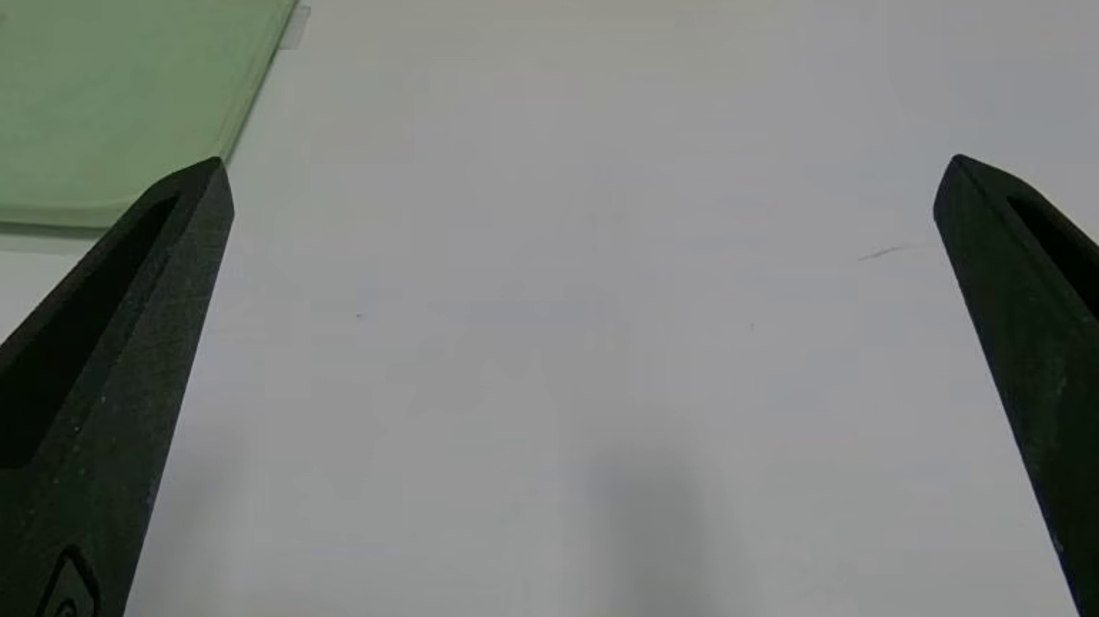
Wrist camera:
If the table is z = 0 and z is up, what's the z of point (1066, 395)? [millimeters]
118 mm

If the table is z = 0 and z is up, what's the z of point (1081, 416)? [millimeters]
118 mm

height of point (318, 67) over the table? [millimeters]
0 mm

